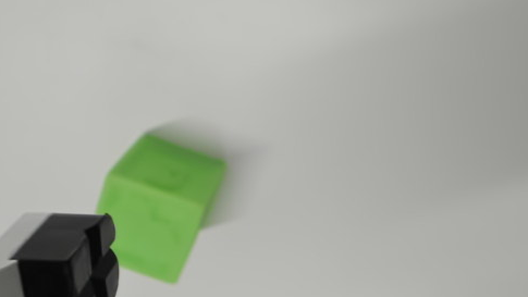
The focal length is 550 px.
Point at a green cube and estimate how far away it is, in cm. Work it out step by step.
Position in the image: (159, 190)
Endpoints: (126, 267), (178, 146)
Apparent size = sqrt((178 - 126)^2 + (267 - 146)^2) = 132 px
Physical size ≈ 7.5 cm
Distance from the camera = focal length * physical size / apparent size = 550 * 7.5 / 132 = 31.2 cm
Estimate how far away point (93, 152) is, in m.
0.352
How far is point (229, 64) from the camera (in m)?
0.332
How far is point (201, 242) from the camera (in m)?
0.370
